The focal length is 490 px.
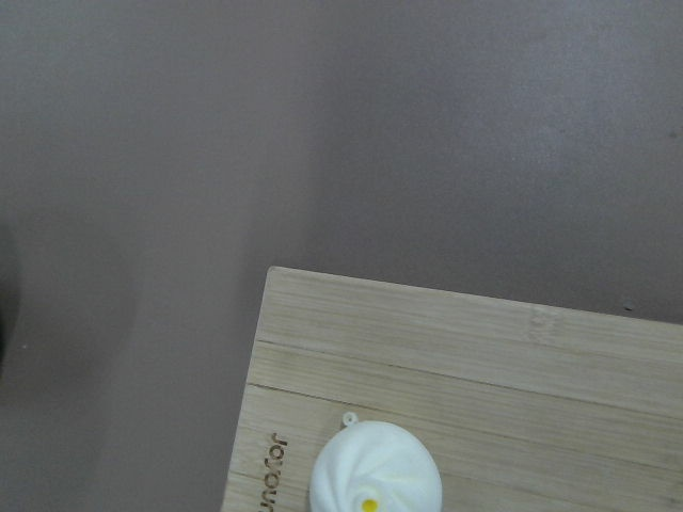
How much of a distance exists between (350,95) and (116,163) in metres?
0.16

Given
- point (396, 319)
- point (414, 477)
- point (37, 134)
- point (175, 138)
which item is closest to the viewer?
point (414, 477)

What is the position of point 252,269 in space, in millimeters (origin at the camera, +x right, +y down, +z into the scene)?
(-53, 9, 289)

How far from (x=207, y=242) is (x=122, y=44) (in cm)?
15.6

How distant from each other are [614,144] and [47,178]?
0.35 m

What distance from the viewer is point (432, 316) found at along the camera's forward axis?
0.25 metres

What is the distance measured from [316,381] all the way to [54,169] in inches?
8.96

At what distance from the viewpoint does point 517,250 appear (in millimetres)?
265

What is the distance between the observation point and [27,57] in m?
0.35

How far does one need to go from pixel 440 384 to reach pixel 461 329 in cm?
2.9

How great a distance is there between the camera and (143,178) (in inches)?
12.34

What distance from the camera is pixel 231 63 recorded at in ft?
1.04

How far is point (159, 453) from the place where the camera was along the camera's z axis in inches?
11.03

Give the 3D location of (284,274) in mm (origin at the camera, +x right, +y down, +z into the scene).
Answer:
(-32, 11, 269)

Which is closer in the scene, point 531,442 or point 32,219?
point 531,442

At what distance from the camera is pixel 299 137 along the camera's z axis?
29.9 cm

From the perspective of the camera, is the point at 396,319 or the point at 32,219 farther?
the point at 32,219

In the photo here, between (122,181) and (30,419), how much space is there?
0.16m

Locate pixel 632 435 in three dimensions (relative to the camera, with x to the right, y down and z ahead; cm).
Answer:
(13.2, 8.3, 22.4)

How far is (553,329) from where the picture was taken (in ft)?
0.78

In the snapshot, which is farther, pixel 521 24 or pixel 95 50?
pixel 95 50

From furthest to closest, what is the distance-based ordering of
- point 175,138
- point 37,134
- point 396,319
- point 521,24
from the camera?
1. point 37,134
2. point 175,138
3. point 521,24
4. point 396,319

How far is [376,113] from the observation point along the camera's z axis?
293 mm
